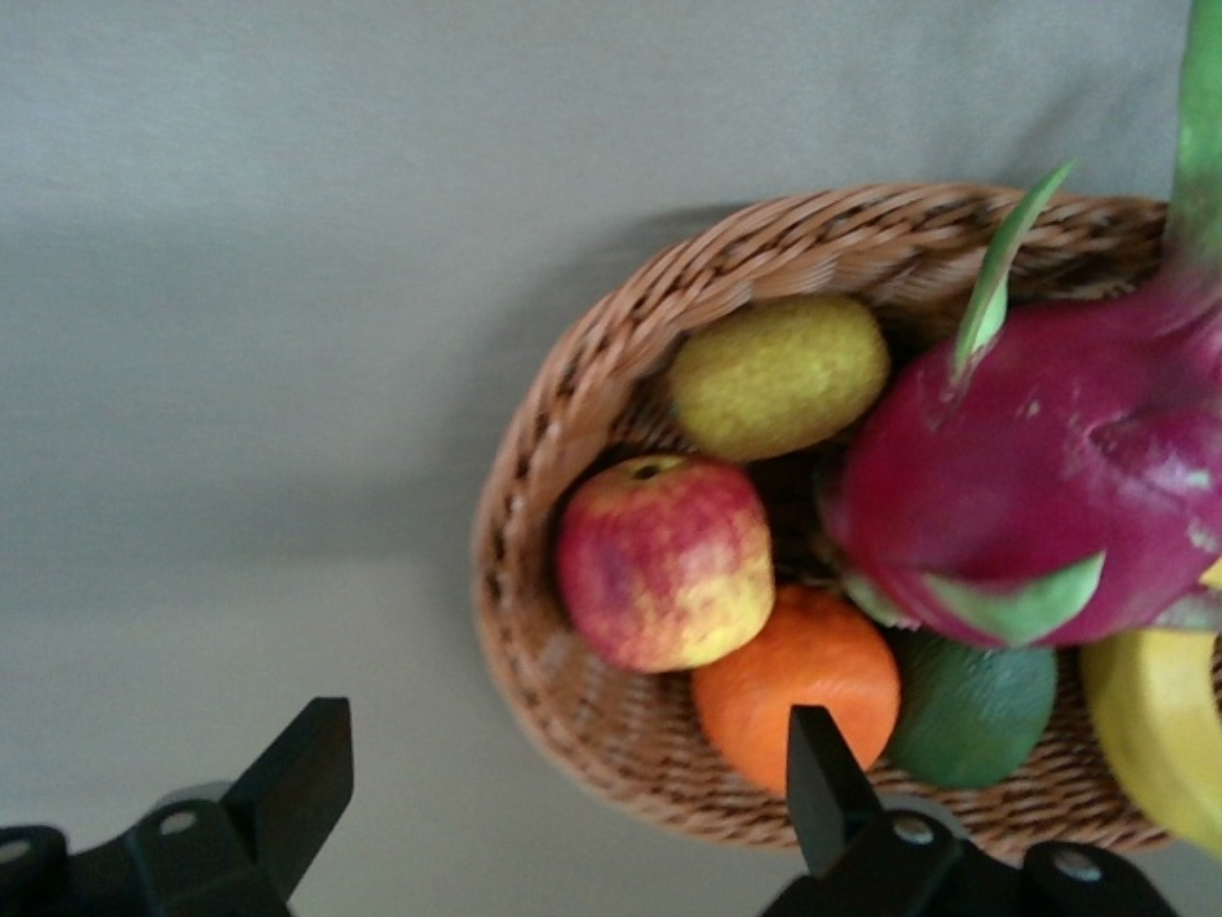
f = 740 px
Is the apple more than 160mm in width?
no

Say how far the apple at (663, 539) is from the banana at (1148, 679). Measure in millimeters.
165mm

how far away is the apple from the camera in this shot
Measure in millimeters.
216mm

